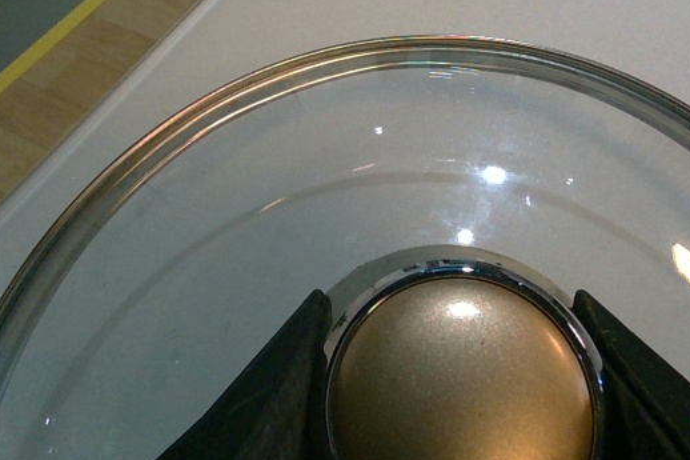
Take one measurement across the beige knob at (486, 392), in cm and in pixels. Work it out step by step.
True size ≈ 3.8 cm
Edges: (331, 392), (589, 392)
Apparent size = 589 - 331 = 258 px
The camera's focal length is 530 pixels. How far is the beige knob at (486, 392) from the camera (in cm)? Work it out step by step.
Distance = focal length * true size / apparent size = 530 * 3.8 / 258 = 7.8 cm
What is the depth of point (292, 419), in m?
0.07
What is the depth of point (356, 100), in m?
0.19
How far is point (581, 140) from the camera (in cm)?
18.5
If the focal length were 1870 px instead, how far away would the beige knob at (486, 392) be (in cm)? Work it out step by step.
Distance = focal length * true size / apparent size = 1870 * 3.8 / 258 = 27.5 cm
